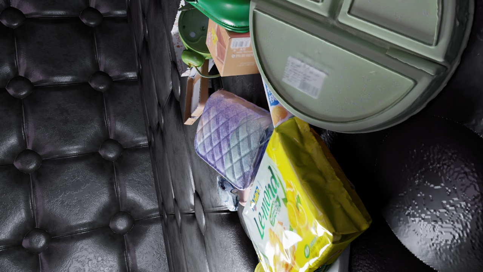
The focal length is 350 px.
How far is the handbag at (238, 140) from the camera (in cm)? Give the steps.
Edge pixels: (245, 99), (218, 172)
Physical size: about 13.8 cm
Size in the image = sqrt((245 - 218)^2 + (172 - 99)^2) = 78 px
Depth = focal length * physical size / size in the image = 350 * 13.8 / 78 = 61.9 cm
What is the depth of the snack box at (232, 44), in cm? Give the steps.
Edge pixels: (221, 26), (221, 76)
Physical size: about 8.2 cm
Size in the image = 76 - 26 = 50 px
Depth = focal length * physical size / size in the image = 350 * 8.2 / 50 = 57.4 cm
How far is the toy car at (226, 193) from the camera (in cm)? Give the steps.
Edge pixels: (216, 179), (238, 206)
Physical size: about 7.7 cm
Size in the image = sqrt((238 - 216)^2 + (206 - 179)^2) = 35 px
Depth = focal length * physical size / size in the image = 350 * 7.7 / 35 = 77.0 cm
